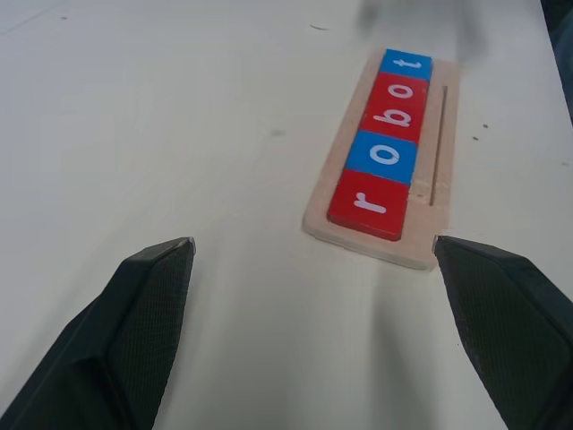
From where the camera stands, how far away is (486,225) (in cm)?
16.0

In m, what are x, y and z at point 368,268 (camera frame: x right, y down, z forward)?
(0.033, 0.020, 0.143)

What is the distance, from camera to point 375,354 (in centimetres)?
12.3

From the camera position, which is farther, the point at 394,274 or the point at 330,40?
the point at 330,40

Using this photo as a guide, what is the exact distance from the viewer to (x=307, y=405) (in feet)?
0.368

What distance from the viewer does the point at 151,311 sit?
0.242ft

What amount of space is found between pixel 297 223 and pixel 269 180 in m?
0.029

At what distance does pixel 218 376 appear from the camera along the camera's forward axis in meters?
0.116

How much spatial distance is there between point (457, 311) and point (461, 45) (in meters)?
0.249

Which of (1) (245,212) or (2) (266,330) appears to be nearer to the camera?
(2) (266,330)

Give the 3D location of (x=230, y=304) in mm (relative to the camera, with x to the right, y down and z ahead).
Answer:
(-21, 32, 132)

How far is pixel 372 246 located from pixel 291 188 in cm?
4.8

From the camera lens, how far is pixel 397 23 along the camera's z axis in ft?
0.927

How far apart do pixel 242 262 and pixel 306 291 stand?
0.029 metres

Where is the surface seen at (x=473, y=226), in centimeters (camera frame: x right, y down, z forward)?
(8.5, 0.4, 15.9)

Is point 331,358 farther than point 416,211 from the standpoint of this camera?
No

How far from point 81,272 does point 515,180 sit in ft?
0.681

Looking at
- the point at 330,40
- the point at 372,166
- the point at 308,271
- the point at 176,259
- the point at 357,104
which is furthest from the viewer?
the point at 330,40

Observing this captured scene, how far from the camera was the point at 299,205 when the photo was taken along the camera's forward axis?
6.38 inches

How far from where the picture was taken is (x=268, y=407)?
0.111m

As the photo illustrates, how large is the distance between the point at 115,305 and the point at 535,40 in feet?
1.119

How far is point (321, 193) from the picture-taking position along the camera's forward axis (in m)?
0.160

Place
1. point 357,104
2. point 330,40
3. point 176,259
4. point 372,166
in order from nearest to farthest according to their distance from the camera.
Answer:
1. point 176,259
2. point 372,166
3. point 357,104
4. point 330,40
